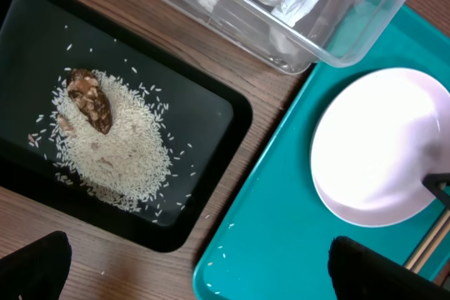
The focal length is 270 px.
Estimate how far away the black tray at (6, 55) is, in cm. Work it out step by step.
True size: about 20.1 cm
Edge pixels: (47, 204), (121, 27)
Size in the image = sqrt((121 - 47)^2 + (204 - 27)^2) = 192 px
Distance = focal length * true size / size in the image = 270 * 20.1 / 192 = 28.3 cm
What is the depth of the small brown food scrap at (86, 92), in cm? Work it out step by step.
True size: about 6.9 cm
Edge pixels: (73, 69), (108, 132)
Size in the image = sqrt((108 - 73)^2 + (132 - 69)^2) = 72 px
Distance = focal length * true size / size in the image = 270 * 6.9 / 72 = 25.9 cm
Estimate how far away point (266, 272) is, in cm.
35.0
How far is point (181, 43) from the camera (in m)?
0.283
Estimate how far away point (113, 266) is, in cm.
32.6
